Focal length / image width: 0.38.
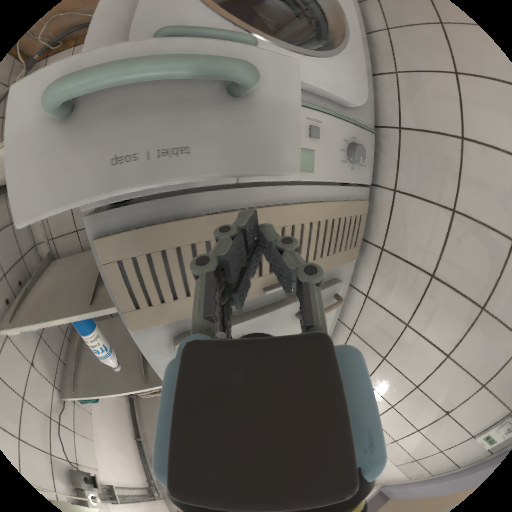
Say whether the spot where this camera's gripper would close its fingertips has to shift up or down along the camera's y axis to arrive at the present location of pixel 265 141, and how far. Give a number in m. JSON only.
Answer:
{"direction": "up", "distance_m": 0.067}

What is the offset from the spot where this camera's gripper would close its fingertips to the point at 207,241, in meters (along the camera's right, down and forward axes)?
(-0.076, -0.009, 0.143)

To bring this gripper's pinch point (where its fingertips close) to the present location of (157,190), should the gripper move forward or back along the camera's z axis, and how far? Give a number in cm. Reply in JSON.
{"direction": "forward", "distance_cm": 7.3}

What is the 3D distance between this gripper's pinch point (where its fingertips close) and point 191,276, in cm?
18.2

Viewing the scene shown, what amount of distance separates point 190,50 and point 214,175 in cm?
9.2

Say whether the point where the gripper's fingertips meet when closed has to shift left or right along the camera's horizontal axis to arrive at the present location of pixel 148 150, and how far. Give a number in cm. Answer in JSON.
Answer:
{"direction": "left", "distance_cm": 6.4}

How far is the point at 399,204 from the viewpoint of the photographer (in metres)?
0.375

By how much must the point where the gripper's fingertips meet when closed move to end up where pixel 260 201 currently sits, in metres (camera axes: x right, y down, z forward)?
(0.006, -0.075, 0.156)

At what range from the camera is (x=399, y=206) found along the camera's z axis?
1.235ft

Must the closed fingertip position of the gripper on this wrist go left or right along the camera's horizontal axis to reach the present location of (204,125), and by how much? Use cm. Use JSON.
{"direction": "left", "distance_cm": 3.3}

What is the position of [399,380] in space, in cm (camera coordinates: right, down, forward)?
(46.6, 40.5, 41.2)

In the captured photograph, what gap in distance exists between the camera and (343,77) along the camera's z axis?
226 millimetres

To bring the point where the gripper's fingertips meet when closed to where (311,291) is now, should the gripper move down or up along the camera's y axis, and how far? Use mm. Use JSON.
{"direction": "down", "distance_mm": 30}

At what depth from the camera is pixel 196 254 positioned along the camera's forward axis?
28.3 centimetres

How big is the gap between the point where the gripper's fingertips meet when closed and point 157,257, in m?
0.177

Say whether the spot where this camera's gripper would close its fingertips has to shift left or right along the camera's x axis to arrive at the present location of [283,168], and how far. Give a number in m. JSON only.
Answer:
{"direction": "right", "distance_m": 0.019}

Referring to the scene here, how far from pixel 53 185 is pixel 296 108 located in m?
0.176

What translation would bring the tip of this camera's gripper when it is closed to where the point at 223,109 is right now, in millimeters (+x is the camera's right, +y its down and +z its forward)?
(-22, -80, -49)

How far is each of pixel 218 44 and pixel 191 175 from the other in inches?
3.86

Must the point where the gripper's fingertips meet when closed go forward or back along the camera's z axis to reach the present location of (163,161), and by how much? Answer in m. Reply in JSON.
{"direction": "back", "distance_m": 0.050}
